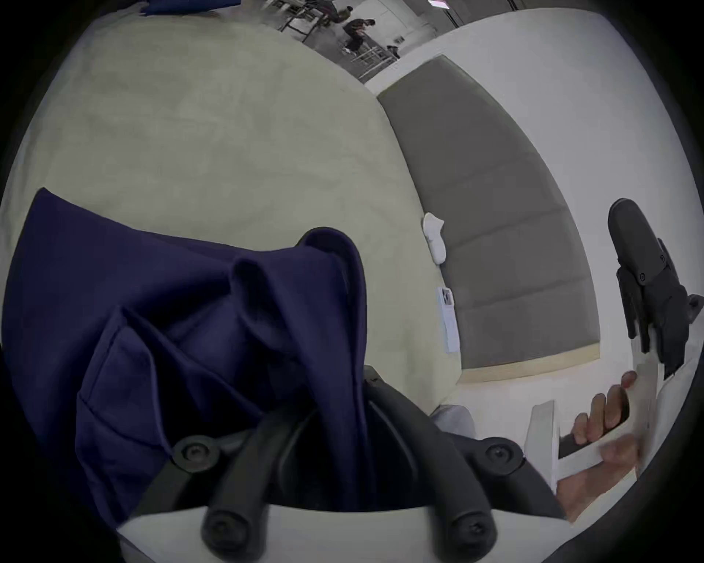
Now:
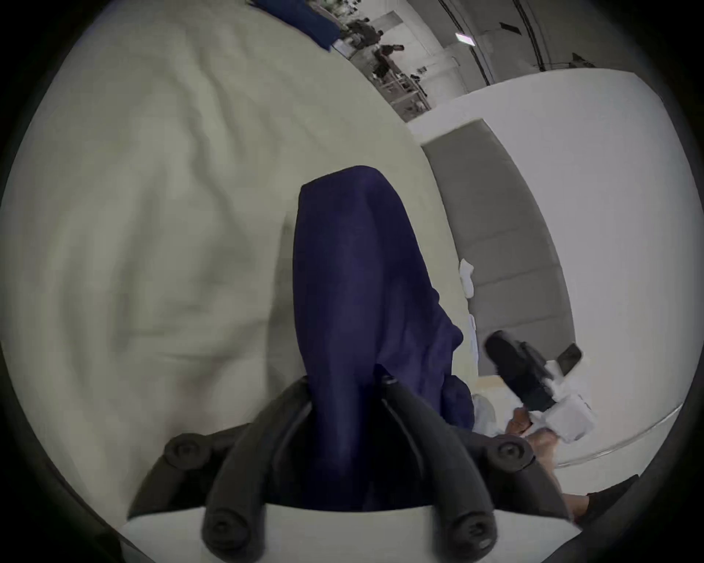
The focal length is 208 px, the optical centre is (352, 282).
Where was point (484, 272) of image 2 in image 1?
[460, 227]
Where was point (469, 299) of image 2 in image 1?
[441, 265]
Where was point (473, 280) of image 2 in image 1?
[444, 238]
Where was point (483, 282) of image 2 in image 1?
[460, 241]
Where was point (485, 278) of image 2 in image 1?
[462, 235]
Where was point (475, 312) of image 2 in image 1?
[452, 282]
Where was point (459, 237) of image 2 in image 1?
[424, 186]
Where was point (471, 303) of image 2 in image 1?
[445, 270]
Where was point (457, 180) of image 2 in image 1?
[417, 121]
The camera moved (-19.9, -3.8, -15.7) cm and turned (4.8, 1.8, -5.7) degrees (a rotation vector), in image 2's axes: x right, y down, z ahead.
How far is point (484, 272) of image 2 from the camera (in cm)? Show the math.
Match in image 1: (460, 227)
Lens distortion: too large to triangulate
Depth by eye ≈ 64.9 cm
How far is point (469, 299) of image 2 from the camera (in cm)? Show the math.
Match in image 1: (441, 265)
Lens distortion: too large to triangulate
Depth by eye ≈ 66.9 cm
